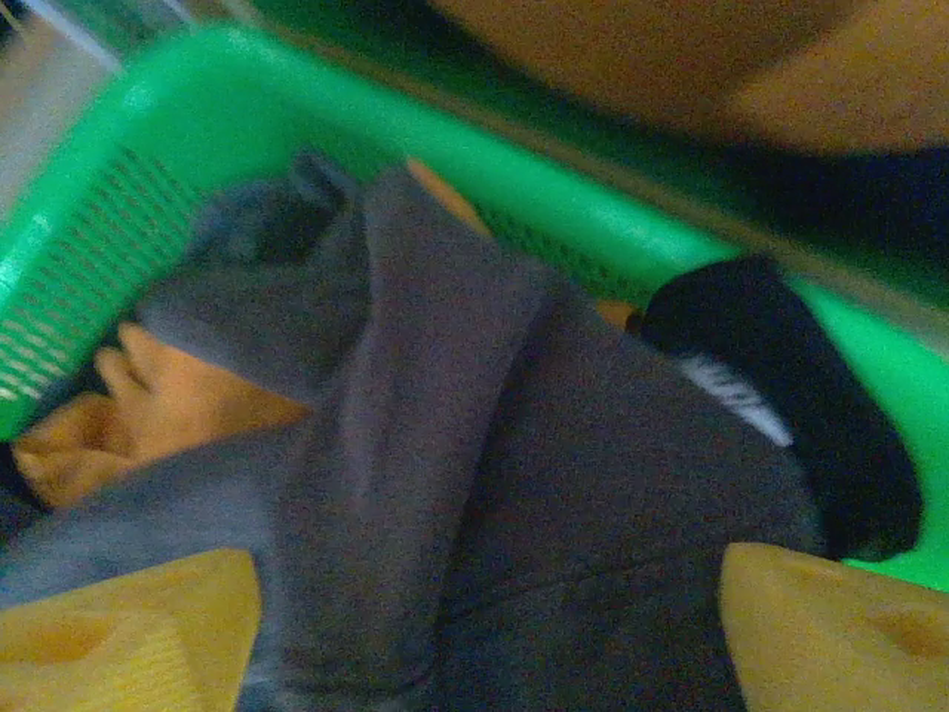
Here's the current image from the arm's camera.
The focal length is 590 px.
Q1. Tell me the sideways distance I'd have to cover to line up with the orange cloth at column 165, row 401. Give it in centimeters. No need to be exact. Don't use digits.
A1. left by nine centimetres

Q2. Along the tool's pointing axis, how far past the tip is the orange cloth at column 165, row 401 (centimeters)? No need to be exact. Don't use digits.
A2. eight centimetres

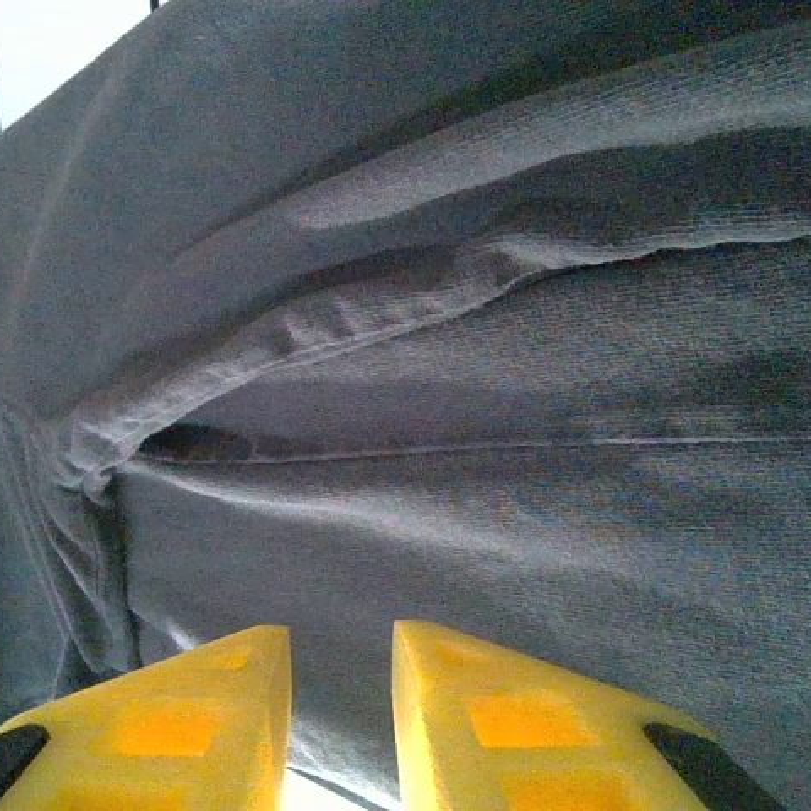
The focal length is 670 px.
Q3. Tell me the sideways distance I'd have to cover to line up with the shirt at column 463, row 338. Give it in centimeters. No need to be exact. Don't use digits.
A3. right by three centimetres

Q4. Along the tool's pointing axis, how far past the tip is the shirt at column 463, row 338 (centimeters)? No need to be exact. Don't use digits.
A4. seven centimetres

